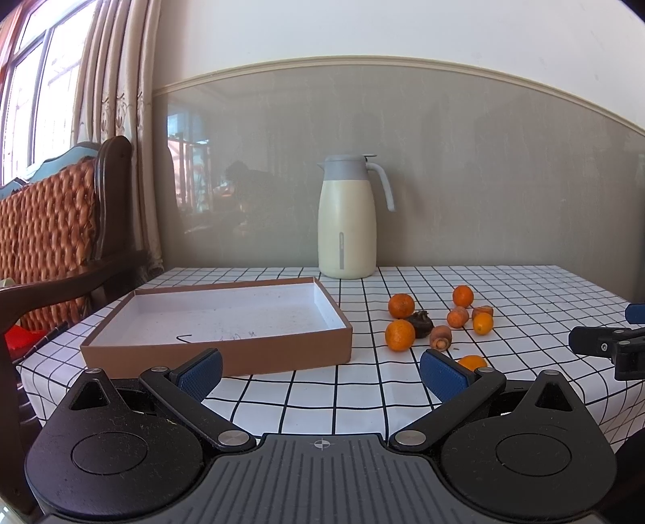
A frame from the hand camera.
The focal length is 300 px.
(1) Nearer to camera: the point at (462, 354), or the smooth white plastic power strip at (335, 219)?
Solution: Not in frame.
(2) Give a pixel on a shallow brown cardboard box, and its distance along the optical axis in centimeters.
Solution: (225, 323), 45.0 cm
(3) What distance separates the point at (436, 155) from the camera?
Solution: 70.4 cm.
